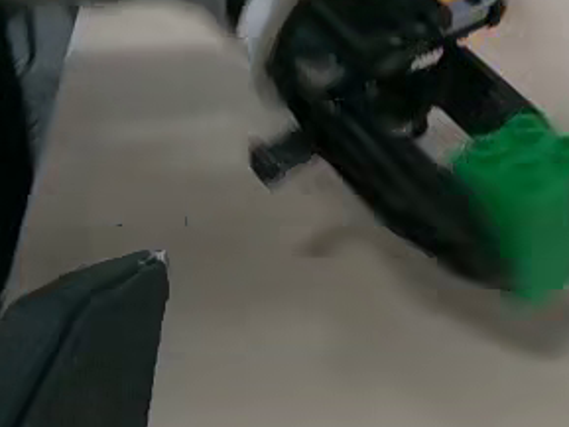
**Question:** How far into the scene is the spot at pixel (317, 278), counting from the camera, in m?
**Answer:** 0.270 m

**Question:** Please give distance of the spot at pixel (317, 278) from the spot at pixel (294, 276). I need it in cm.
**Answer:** 0.8 cm

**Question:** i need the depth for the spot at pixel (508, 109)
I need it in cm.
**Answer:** 26.3 cm

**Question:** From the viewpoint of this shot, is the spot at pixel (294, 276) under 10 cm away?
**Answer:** no

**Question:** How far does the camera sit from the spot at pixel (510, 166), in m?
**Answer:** 0.219 m

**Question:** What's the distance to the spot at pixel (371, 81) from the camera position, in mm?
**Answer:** 251 mm

